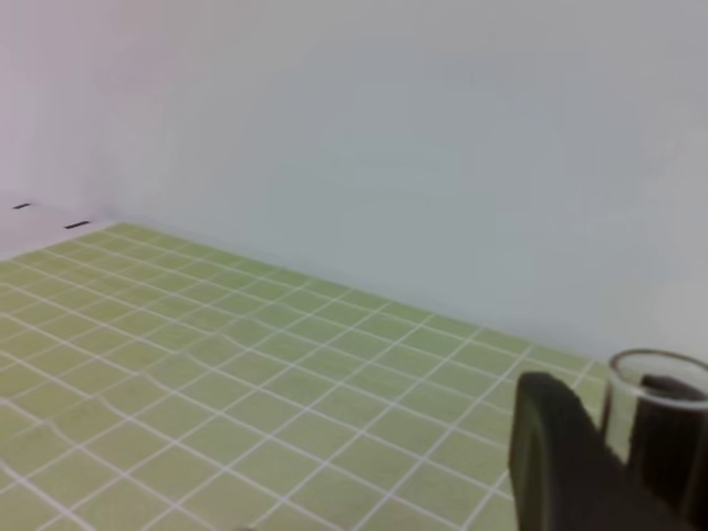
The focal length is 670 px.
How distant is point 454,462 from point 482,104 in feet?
0.928

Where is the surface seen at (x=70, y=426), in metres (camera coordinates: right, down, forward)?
(-0.183, 0.095, 0.457)

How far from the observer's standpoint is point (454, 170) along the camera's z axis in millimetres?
571

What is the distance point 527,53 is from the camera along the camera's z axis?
19.79 inches

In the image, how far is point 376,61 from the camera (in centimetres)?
58.4

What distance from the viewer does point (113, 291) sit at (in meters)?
0.673

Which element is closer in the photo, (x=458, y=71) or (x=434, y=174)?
(x=458, y=71)

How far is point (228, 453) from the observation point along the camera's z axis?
42.9cm

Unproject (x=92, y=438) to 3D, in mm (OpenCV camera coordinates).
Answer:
(-164, 101, 445)

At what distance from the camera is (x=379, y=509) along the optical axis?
0.382 meters

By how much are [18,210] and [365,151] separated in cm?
61.6

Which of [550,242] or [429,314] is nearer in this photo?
[550,242]

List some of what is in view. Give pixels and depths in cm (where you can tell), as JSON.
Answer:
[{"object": "test tube", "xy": [653, 412]}, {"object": "white wall", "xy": [386, 123], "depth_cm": 59.7}]

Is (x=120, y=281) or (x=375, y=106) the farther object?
(x=120, y=281)

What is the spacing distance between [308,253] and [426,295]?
146mm

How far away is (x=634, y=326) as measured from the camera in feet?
1.706

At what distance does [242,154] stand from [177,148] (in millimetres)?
108

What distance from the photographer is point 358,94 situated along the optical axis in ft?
1.984
